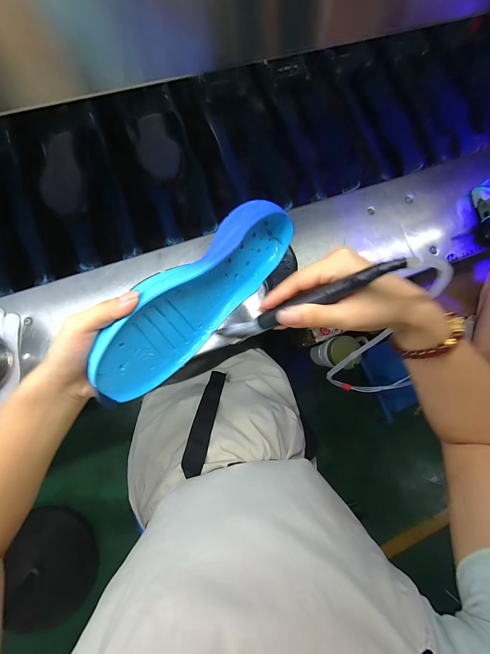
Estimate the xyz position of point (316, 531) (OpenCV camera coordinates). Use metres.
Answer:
(0.052, 0.150, 0.189)

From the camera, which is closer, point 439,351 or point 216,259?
point 439,351

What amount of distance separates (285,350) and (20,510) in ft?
3.777

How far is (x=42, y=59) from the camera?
397 millimetres

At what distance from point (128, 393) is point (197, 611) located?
6.52 inches

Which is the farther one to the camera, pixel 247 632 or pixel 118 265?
pixel 118 265

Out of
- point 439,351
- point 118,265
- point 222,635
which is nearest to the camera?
point 222,635

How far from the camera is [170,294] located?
0.842ft

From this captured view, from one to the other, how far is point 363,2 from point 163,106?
0.630 meters

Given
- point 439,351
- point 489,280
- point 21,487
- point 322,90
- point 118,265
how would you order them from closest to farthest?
point 439,351, point 21,487, point 118,265, point 489,280, point 322,90

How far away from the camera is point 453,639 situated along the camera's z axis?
137mm

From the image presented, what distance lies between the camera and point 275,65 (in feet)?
2.295

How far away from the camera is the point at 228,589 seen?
150mm

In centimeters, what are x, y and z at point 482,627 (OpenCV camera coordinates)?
(12.8, 16.2, 13.9)

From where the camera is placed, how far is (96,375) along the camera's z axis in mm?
215

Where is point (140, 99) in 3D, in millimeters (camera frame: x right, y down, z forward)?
(-258, -558, 635)

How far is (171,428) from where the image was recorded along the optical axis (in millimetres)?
454

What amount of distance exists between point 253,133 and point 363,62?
0.351 meters

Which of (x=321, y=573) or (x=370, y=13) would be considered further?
(x=370, y=13)

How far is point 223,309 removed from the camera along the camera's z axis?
31.5 centimetres

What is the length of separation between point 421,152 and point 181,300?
2.768 feet

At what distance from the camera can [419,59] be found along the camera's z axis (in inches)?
30.80

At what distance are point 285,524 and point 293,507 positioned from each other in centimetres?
2.0
